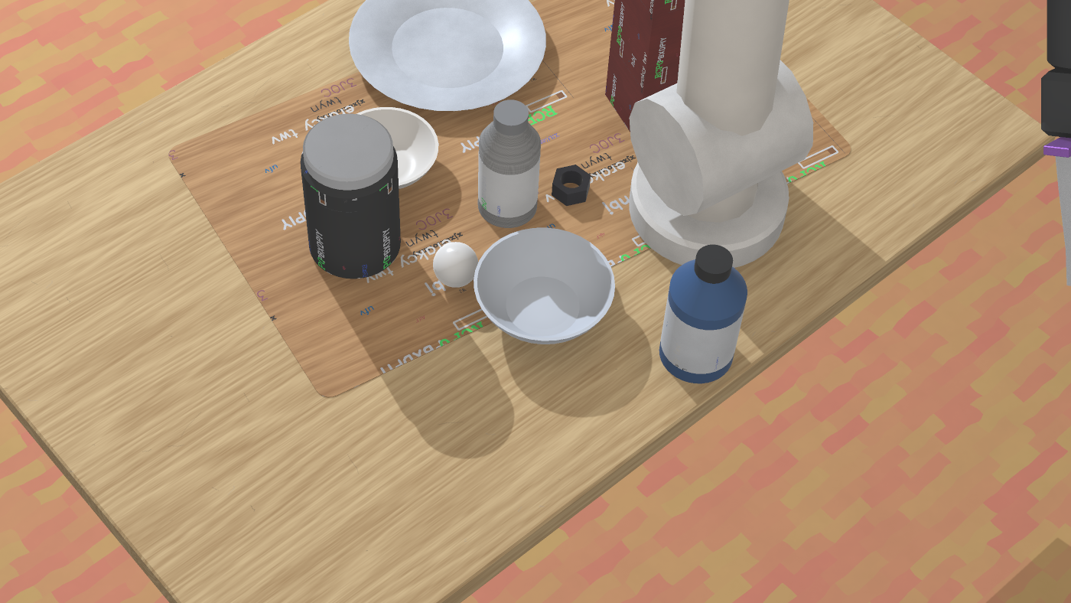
1. Which of these two is further from the camera: point 1030,509, the bottle at pixel 509,167? Reply in plain English.
That's point 1030,509.
2. How far off is the bottle at pixel 509,167 from the plate at pixel 447,50? Reply in plain English.
They're about 0.24 m apart.
3. Would you say the plate at pixel 447,50 sits under 0.81 m away from the camera? Answer yes or no.
no
4. Which of point 675,347 and point 502,33 is at the front, depth-wise? Reply in plain English.
Point 675,347, it seems.
5. Let me know the depth of point 8,312. Reply in plain English.
Roughly 1.52 m from the viewpoint.
6. Camera distance of the bowl at pixel 544,285? Reply in plain English.
Close to 1.56 m.
